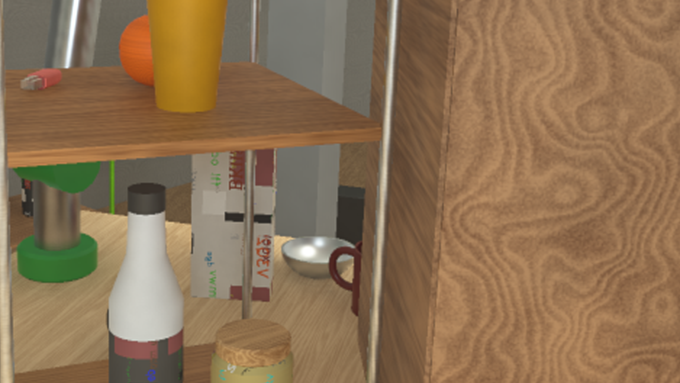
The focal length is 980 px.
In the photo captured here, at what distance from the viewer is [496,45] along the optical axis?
0.595 m

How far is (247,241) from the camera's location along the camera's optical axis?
1015 mm

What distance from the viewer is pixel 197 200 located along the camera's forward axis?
1133 millimetres

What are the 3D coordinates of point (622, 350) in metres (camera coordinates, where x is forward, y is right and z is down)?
(0.663, 0.187, 0.105)

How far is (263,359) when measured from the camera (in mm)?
785

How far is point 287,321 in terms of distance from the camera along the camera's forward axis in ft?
3.671

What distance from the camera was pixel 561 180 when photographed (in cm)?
62.4

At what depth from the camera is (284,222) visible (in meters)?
2.349

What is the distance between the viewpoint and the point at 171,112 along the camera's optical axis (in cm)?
73.6

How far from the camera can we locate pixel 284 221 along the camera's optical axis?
7.703ft

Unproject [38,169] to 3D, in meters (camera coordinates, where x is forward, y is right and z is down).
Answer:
(1.152, -0.357, -0.027)
